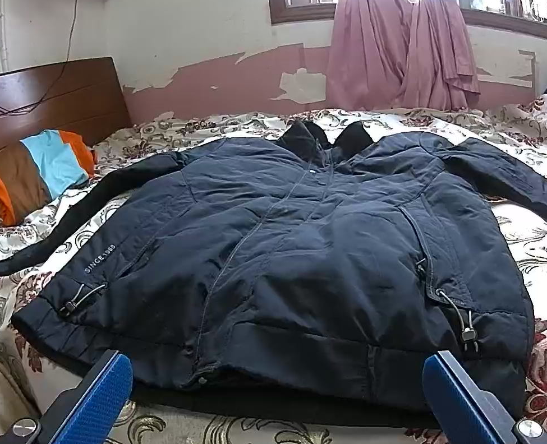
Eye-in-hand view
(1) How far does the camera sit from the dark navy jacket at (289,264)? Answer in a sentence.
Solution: I'd say 24.7 centimeters.
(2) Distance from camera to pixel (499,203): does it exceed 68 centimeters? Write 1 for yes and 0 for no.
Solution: 0
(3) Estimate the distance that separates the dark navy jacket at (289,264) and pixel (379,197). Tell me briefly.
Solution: Roughly 23.2 centimeters in a straight line.
